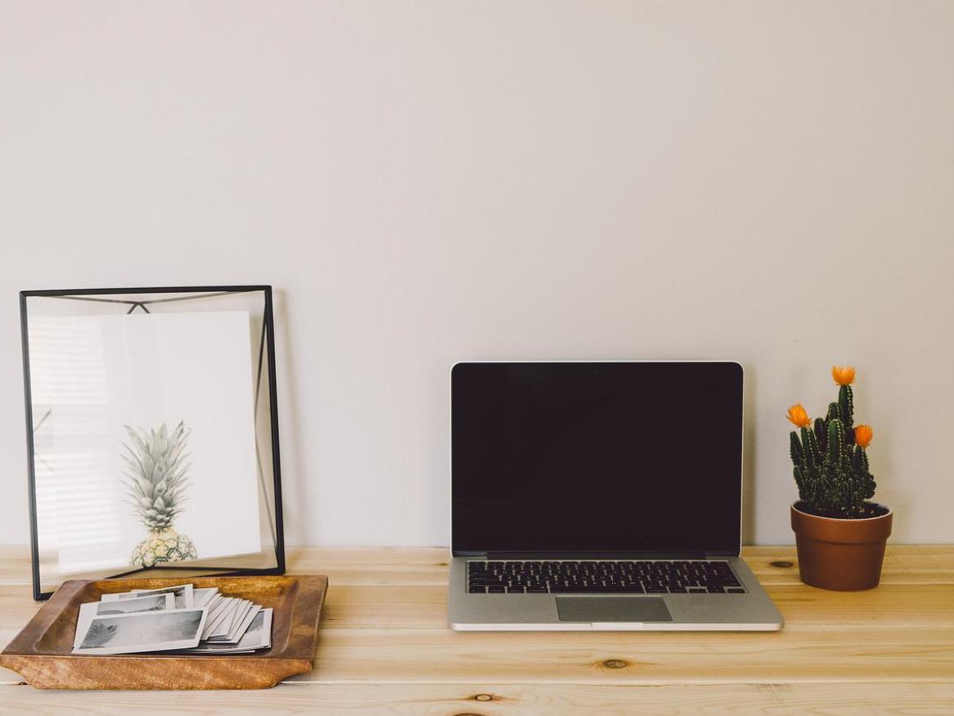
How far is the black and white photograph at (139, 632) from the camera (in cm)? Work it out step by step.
Opposite edges: (81, 638), (204, 627)
True size ≈ 13.9 cm
Size in pixels = √((204 − 81)² + (638 − 627)²) = 123 px
Focal length ≈ 790 px
Distance from the camera = focal length × true size / size in pixels = 790 × 13.9 / 123 = 89.3 cm
